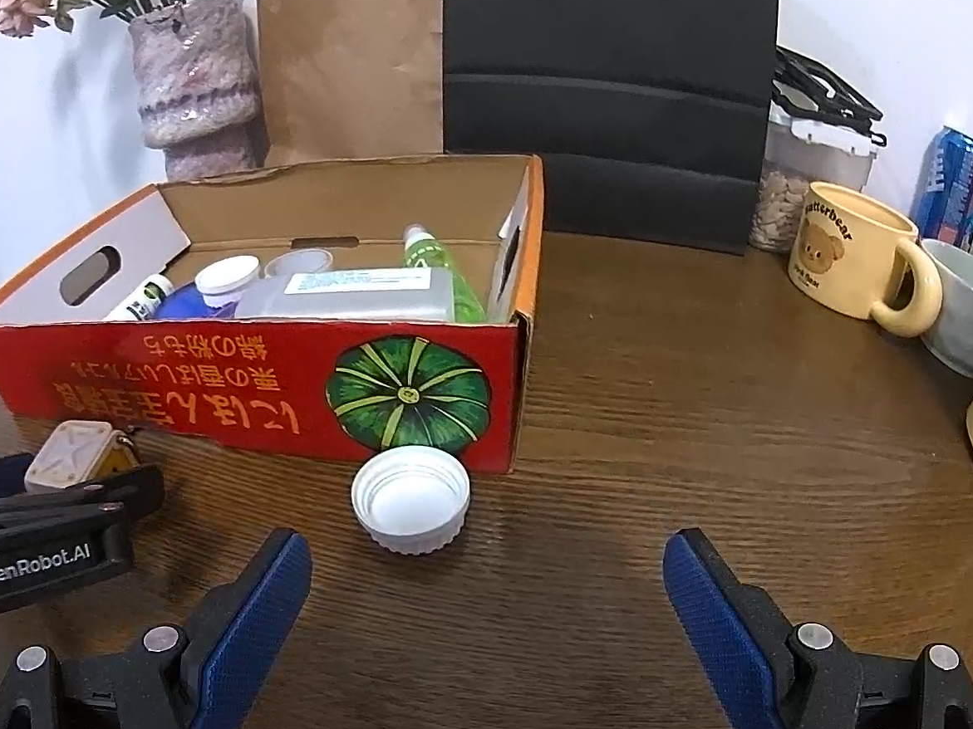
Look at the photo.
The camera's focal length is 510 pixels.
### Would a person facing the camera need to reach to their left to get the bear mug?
yes

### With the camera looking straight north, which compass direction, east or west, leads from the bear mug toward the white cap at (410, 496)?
west

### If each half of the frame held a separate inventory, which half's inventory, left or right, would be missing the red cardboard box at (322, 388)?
right

